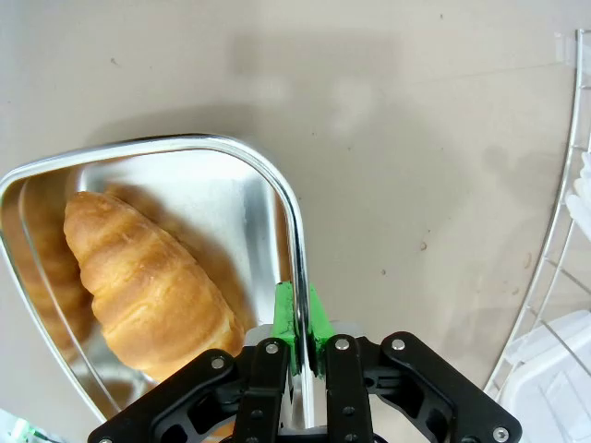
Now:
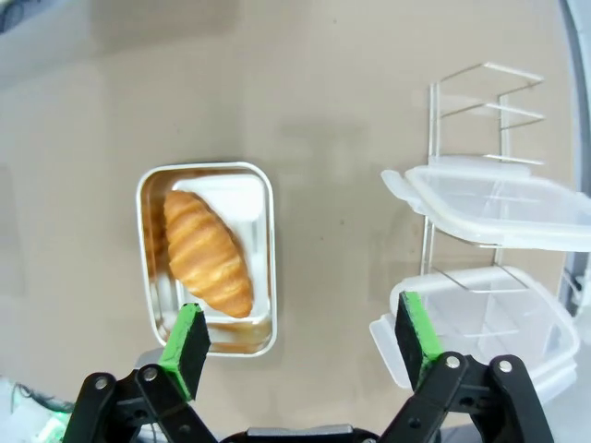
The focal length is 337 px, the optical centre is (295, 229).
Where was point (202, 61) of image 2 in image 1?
out of view
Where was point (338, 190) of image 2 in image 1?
[427, 190]
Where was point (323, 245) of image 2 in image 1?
[386, 282]
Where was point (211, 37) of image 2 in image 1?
out of view
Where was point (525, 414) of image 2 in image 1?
on the gripper
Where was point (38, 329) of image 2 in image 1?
out of view
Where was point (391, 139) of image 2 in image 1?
[523, 107]
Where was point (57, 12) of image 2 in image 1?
out of view
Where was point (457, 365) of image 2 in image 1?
on the gripper
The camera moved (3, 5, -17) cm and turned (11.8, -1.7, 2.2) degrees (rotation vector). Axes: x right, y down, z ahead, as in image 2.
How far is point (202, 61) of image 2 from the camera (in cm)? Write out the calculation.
Same point in image 1: out of view, so can't triangulate
Estimated depth ≈ 31.0 cm
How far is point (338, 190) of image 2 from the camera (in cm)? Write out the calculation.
Same point in image 1: (427, 190)
Lens distortion: too large to triangulate
Estimated depth ≈ 33.3 cm
